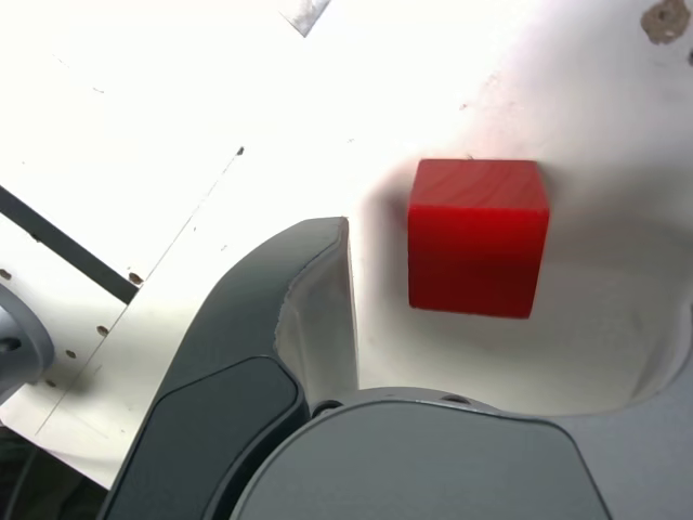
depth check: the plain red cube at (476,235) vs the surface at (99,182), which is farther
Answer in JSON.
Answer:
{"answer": "surface at (99,182)"}
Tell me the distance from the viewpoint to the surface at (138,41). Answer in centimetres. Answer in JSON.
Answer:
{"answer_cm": 16.1}
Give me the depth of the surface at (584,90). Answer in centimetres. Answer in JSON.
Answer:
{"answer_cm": 13.3}
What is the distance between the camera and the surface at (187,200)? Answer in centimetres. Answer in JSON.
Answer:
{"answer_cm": 19.7}
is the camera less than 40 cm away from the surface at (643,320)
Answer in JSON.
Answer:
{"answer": true}
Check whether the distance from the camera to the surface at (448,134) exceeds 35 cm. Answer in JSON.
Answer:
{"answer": false}
